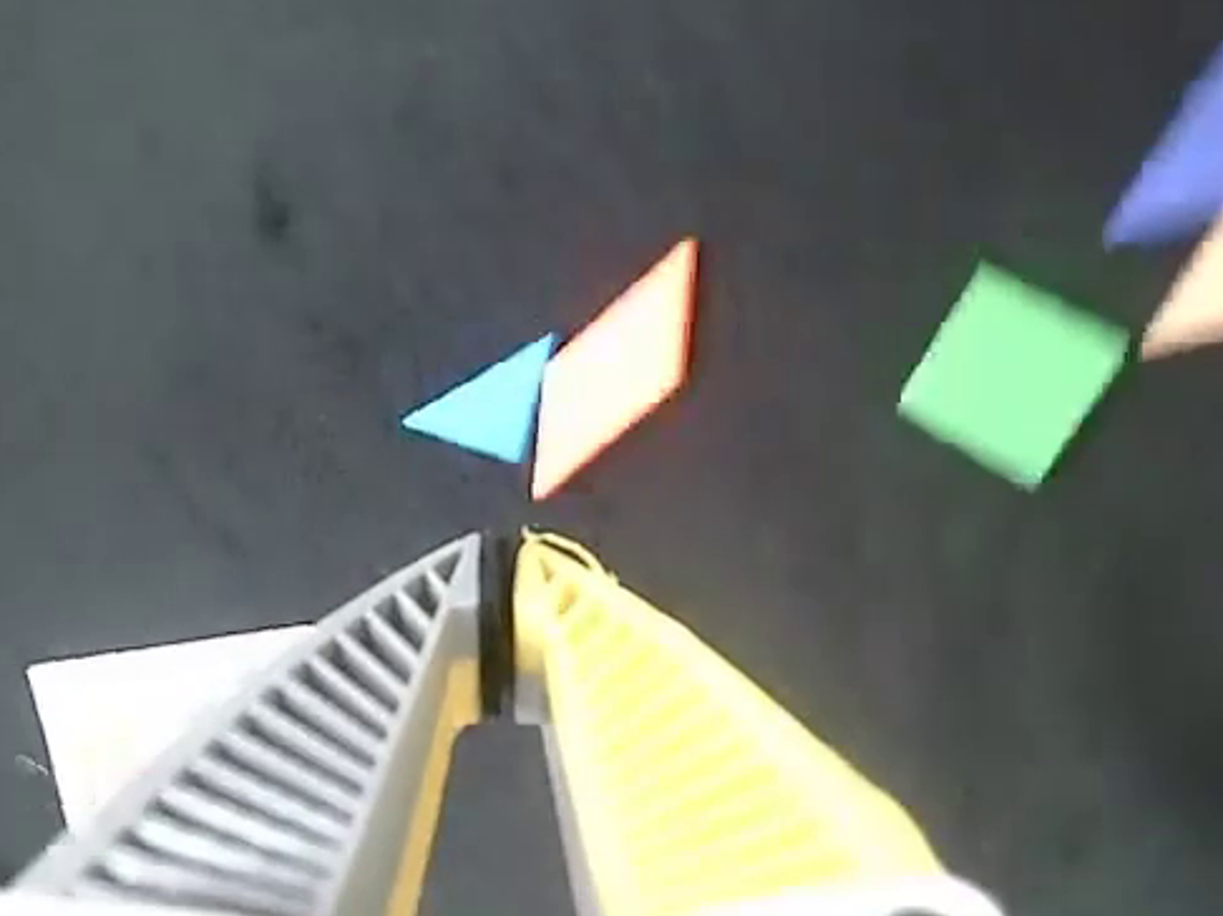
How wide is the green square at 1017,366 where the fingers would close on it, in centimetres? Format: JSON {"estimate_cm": 3.5}
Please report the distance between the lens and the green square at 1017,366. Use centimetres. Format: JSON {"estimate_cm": 25.1}
